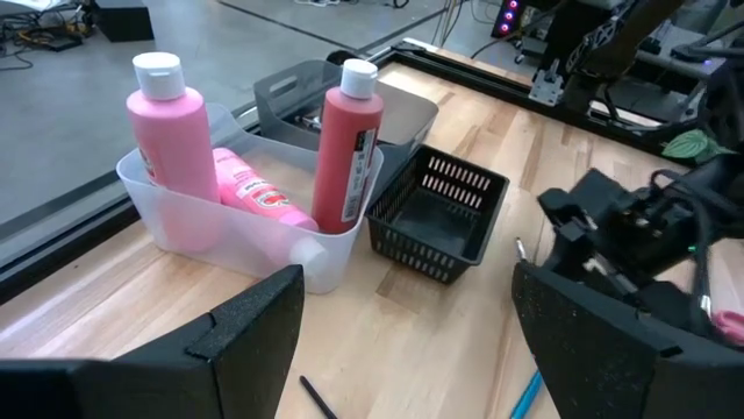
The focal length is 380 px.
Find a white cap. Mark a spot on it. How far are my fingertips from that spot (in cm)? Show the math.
Where the fingertips would meet: pixel (410, 278), depth ≈ 11.0 cm
White cap: pixel (158, 70), depth ≈ 23.8 cm
Ahead = object depth - fingertip depth = 23.8 - 11.0 = 12.8 cm
Right of the fingertips ≈ -14.8 cm
Down from the fingertips ≈ -11.0 cm
Straight-line distance = √(ahead² + right² + down²) = √(12.8² + (-14.8)² + (-11.0)²) = 22.4 cm
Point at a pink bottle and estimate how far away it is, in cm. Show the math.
Location: (352, 108)
Edges: (320, 142), (373, 152)
Span in the image = √((373 - 320)² + (152 - 142)²) = 54 px
Actual span ≈ 4.6 cm
Distance = focal length · actual span / span in the image = 380 · 4.6 / 54 = 32.4 cm
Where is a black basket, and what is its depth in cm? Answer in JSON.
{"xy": [433, 213], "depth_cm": 43.9}
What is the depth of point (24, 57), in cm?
228.4
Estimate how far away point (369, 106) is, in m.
0.302
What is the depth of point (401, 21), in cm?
410.2
